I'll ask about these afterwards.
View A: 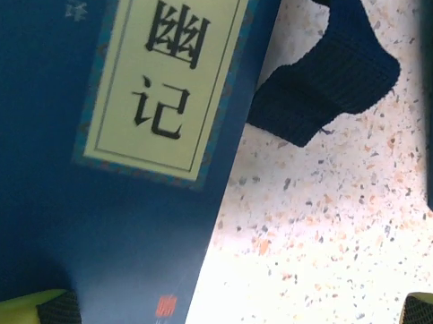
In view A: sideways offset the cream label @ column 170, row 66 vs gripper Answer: left 17 millimetres
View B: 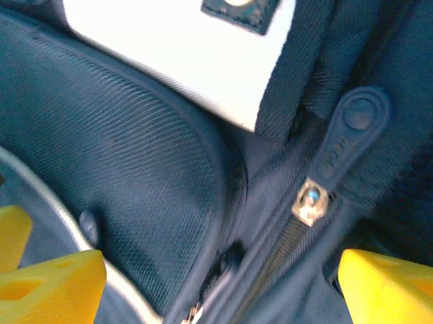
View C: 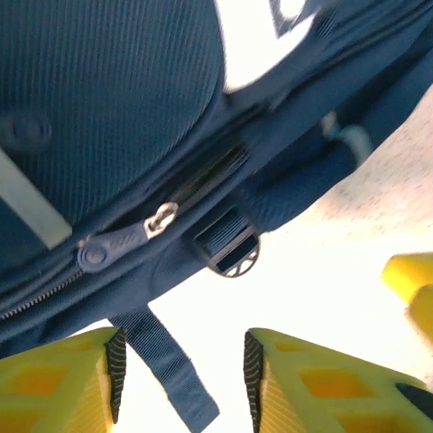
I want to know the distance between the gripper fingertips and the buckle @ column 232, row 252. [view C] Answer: 87 millimetres
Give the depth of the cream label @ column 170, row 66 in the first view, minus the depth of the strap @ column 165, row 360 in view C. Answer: -124 millimetres
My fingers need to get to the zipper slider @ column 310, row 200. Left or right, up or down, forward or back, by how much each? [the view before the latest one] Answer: right 28 millimetres, then up 24 millimetres, then forward 3 millimetres
